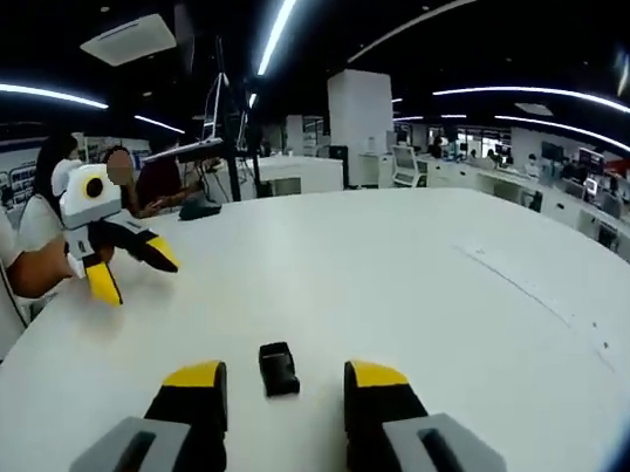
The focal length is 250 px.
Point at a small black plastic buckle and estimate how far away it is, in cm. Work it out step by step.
Pixel: (279, 368)
Endpoints: (261, 374), (295, 366)
Apparent size = √((295 - 261)² + (374 - 366)²) = 35 px
Actual size ≈ 2.0 cm
Depth = focal length · actual size / apparent size = 250 · 2.0 / 35 = 14.3 cm
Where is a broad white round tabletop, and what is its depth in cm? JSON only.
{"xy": [476, 330], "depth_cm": 14.7}
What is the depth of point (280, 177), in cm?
206.2
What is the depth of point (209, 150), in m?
0.775
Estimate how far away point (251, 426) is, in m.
0.109
